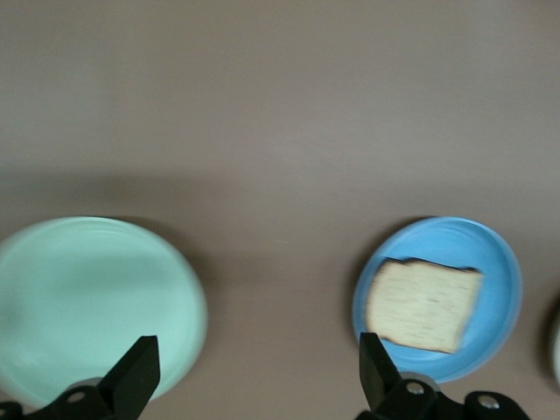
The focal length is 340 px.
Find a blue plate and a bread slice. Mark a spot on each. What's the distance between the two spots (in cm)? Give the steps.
Blue plate: pixel (458, 242), depth ≈ 39.9 cm
Bread slice: pixel (421, 301), depth ≈ 38.5 cm
Difference across the image ≈ 8.2 cm
Depth difference = 39.9 - 38.5 = 1.4 cm
Straight-line distance = sqrt(difference across the image^2 + depth difference^2) = sqrt(8.2^2 + 1.4^2) = 8.3 cm
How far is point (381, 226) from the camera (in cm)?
38.6
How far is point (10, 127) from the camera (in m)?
0.308
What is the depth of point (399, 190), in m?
0.382
